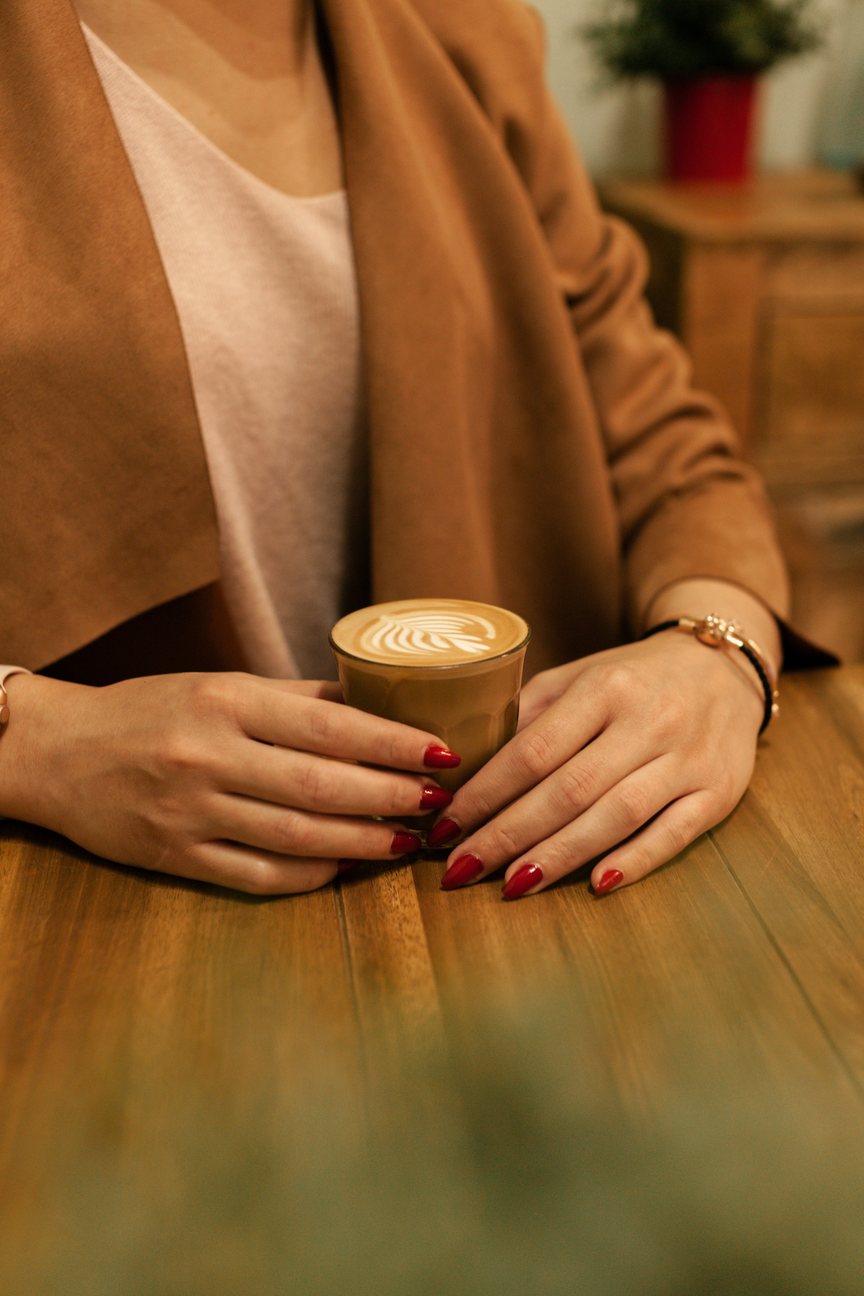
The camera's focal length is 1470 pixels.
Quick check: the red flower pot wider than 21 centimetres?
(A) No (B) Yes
A
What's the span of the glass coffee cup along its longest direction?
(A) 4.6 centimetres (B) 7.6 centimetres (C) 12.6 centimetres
B
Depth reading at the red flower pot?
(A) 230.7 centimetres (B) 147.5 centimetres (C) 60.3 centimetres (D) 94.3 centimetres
B
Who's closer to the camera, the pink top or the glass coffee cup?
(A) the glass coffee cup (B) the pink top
A
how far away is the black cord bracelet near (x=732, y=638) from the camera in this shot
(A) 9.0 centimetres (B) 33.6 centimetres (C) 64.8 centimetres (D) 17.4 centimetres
C
